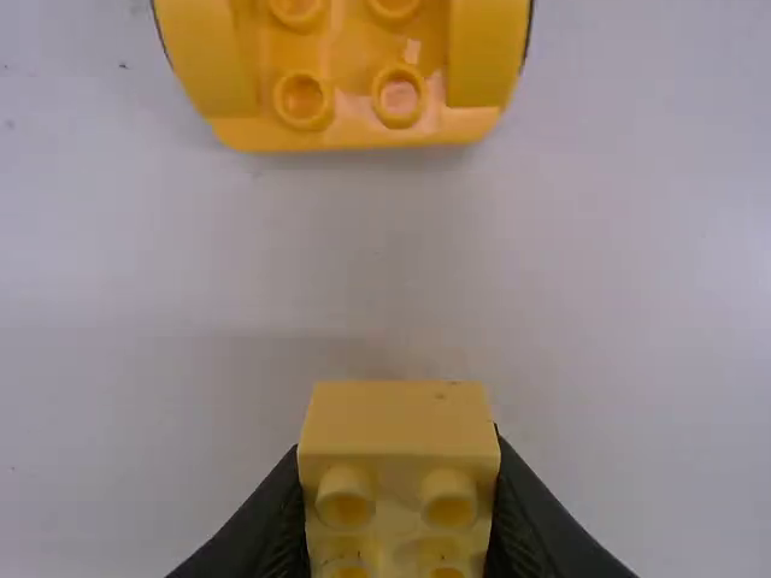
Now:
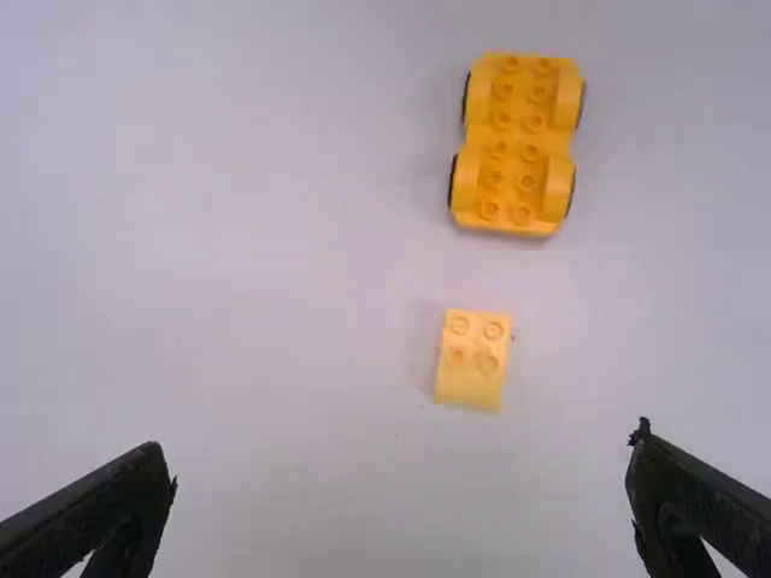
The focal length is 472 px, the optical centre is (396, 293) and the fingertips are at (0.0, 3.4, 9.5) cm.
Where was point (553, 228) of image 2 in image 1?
[492, 117]
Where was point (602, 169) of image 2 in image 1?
out of view
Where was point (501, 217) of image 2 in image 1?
[341, 115]
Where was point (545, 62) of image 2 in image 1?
out of view
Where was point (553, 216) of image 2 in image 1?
[487, 84]
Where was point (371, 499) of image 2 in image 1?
out of view
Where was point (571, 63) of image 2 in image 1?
out of view
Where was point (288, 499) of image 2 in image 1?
out of view
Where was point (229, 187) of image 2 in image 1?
out of view
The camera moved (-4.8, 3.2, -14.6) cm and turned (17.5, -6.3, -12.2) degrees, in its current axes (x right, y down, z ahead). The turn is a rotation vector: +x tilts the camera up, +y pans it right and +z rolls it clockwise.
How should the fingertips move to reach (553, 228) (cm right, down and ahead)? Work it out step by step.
Match in image 1: (492, 117)
Lens distortion: small
Without the rotation = (492, 117) rotated by (-17.5, 6.3, 12.2) degrees = (560, 293)
Parallax in y = 293 - 228 = 65 px
Pixels from centre = 293 - 293 = 0 px
Depth = (focal length · move down - pixels from centre · move ahead) / parallax = (472 · 3.2 - 0 · (-14.6)) / 65 = (1510.4 - 0) / 65 = 1510.4 / 65 = 23.2 cm
Right of the camera = (x - centre x) · depth / focal length = (553 - 396) · 23.2 / 472 = 7.7 cm
Down from the camera = (y - centre y) · depth / focal length = (228 - 293) · 23.2 / 472 = -3.2 cm
From the fingertips = (right, down, depth) - fingertips = (7.7, -3.2, 23.2) - (0.0, 3.4, 9.5) = (7.7, -6.6, 13.7) cm
Between the fingers? no
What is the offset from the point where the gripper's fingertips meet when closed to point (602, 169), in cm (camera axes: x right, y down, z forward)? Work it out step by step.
Match in image 1: out of view, so can't triangulate
Depth ≈ 25.0 cm
Right of the camera ≈ 11.1 cm
Down from the camera ≈ -6.7 cm
From the fingertips = (right, down, depth) - fingertips = (11.1, -6.7, 25.0) - (0.0, 3.4, 9.5) = (11.1, -10.1, 15.5) cm
Between the fingers? no
